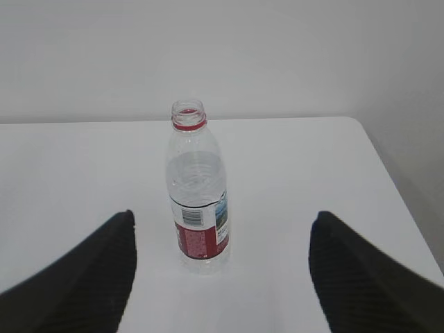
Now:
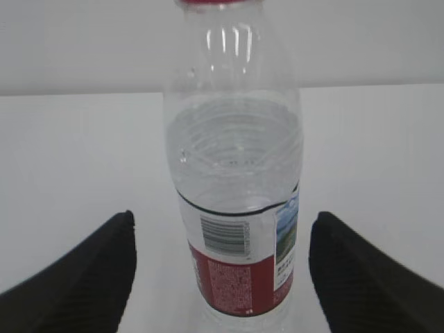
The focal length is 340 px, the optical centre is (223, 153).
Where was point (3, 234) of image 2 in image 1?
[51, 224]
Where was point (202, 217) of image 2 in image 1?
[181, 209]
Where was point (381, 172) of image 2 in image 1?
[291, 180]
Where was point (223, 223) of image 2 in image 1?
[191, 211]
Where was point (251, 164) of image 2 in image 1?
[202, 186]
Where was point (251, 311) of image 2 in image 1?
[206, 255]
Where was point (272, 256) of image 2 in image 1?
[214, 226]
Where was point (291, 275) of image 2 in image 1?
[226, 237]
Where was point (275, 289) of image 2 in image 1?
[217, 244]
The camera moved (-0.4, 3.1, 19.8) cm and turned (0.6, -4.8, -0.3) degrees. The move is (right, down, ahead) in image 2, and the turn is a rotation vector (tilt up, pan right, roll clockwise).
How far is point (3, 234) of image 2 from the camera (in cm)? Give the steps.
Same point in image 1: (51, 224)
Lens distortion: small
Corrected for the turn = (51, 224) rotated by (-0.6, 4.8, 0.3) degrees = (85, 224)
Disparity in x = 85 - 3 = 82 px
Pixels from centre = 85 - 223 = -138 px
Depth = (focal length * move right - pixels from centre * move ahead) / disparity = (340 * (-0.4) - (-138) * 19.8) / 82 = (-136 - (-2732.4)) / 82 = 2596.4 / 82 = 31.7 cm
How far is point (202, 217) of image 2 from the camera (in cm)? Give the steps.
Same point in image 1: (181, 209)
Lens distortion: small
Corrected for the turn = (181, 209) rotated by (-0.6, 4.8, 0.3) degrees = (209, 212)
Disparity in x = 209 - 202 = 7 px, too small to triangulate
Depth ~ 15.7 cm
